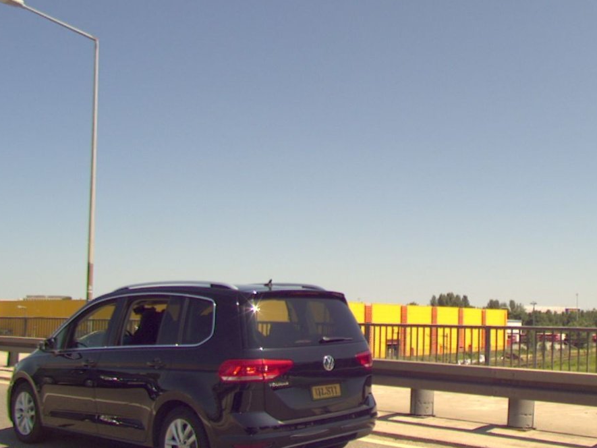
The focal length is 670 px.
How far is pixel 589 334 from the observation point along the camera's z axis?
885 centimetres

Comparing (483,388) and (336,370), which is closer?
(336,370)

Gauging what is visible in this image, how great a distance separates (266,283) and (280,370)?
0.85 metres

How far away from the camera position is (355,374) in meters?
4.70

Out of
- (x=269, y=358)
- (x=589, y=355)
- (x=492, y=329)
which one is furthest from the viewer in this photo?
(x=492, y=329)

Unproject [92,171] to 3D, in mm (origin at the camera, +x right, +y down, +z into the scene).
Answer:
(-5463, -1311, 19341)

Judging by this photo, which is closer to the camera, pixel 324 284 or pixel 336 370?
pixel 336 370

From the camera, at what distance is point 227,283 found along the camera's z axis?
552 centimetres

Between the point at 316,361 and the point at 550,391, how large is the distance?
9.76 ft

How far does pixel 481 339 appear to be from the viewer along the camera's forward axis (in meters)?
10.2

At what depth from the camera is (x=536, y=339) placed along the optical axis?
9.42 meters

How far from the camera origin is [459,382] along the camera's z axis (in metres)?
6.85

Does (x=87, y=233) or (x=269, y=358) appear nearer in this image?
(x=269, y=358)

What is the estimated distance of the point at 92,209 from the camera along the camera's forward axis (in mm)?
19251

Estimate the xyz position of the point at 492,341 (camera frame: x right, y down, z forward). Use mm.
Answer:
(3012, 1764, 10052)

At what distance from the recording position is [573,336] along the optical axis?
9063 mm

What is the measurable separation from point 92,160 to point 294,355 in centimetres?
1592

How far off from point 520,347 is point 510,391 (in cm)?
326

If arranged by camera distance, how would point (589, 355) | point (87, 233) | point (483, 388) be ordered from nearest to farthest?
point (483, 388), point (589, 355), point (87, 233)

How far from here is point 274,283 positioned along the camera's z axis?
5182 millimetres

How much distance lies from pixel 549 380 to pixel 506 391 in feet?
1.66

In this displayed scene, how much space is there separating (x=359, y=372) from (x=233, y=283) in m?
1.31

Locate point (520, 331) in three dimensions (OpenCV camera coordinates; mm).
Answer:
(3314, 1545, 9632)
